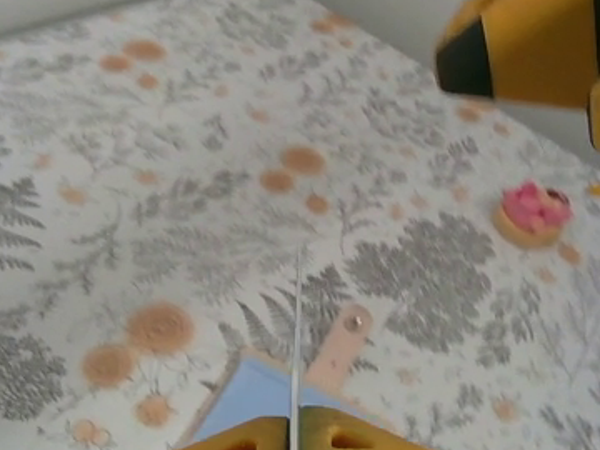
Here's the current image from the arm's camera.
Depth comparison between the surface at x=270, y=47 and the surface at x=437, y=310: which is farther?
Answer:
The surface at x=270, y=47 lies farther out.
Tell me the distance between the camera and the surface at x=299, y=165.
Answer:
Estimated at 22.0 in.
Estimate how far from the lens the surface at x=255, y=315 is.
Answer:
17.1 in from the camera.
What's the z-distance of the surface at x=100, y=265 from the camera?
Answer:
It's 17.0 in away.
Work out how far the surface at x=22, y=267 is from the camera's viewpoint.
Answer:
That's 16.4 in.
